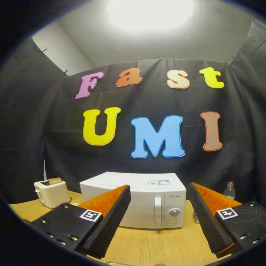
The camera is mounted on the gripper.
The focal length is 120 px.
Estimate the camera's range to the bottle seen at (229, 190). 32.0 cm.
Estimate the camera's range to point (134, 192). 35.8 cm.
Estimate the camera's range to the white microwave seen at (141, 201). 34.8 cm.
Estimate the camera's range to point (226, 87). 68.6 cm.
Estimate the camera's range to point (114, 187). 39.0 cm.
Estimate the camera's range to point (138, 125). 81.1 cm.
